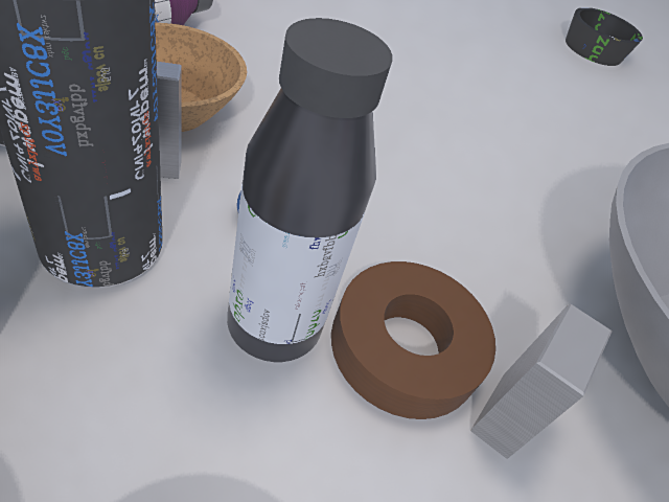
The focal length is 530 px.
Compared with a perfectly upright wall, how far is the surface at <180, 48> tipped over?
approximately 32 degrees

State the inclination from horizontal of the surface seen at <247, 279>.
approximately 90 degrees

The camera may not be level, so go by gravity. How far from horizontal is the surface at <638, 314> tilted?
approximately 60 degrees

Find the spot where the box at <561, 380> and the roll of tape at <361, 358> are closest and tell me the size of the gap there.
approximately 7 millimeters

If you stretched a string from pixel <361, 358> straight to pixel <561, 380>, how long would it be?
approximately 75 millimeters

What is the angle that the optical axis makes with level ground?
approximately 47 degrees

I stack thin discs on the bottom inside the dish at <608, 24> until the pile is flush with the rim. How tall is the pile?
approximately 20 millimeters

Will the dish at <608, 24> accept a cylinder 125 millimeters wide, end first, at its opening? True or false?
false

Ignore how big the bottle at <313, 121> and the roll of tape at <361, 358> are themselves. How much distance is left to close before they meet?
approximately 4 millimeters

